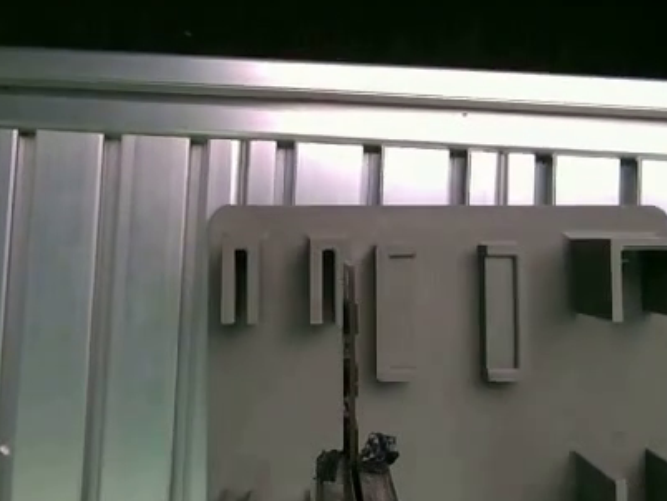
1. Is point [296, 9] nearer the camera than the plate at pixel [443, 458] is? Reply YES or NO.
NO.
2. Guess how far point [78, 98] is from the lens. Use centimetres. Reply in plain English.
The camera is separated from point [78, 98] by 29.1 cm.
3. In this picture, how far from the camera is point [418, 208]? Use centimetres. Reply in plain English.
Point [418, 208] has a depth from the camera of 29.4 cm.
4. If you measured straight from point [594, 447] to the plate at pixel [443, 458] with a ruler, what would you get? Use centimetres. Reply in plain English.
The vector from point [594, 447] to the plate at pixel [443, 458] has a length of 6.7 cm.
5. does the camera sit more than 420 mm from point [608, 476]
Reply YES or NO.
NO.
